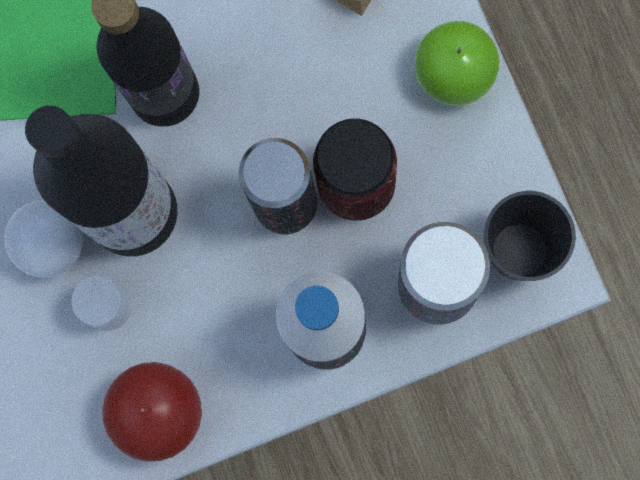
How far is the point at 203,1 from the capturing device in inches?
47.13

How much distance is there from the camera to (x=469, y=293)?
1.03 m

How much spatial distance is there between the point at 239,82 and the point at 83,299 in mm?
228

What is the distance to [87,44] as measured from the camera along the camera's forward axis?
1.19 m

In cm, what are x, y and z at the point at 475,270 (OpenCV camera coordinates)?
(11.4, 2.2, 103.0)

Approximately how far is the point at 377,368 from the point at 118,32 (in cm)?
35.5

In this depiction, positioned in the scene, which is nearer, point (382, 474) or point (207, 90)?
point (207, 90)

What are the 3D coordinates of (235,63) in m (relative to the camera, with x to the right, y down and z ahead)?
(-0.071, -0.149, 1.188)

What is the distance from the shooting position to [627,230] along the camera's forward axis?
199.6cm

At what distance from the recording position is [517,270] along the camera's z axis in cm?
114.7

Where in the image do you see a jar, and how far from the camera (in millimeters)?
(355, 169), 1059 millimeters

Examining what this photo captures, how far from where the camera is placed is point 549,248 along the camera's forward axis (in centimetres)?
113.7

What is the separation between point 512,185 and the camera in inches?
45.76

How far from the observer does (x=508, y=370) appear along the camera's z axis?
1.97m

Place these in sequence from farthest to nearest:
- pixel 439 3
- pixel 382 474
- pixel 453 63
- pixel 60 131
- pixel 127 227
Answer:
pixel 382 474 > pixel 439 3 > pixel 453 63 > pixel 127 227 > pixel 60 131

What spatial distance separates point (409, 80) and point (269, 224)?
0.18m

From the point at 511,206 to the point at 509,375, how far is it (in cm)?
90.7

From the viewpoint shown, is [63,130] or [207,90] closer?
[63,130]
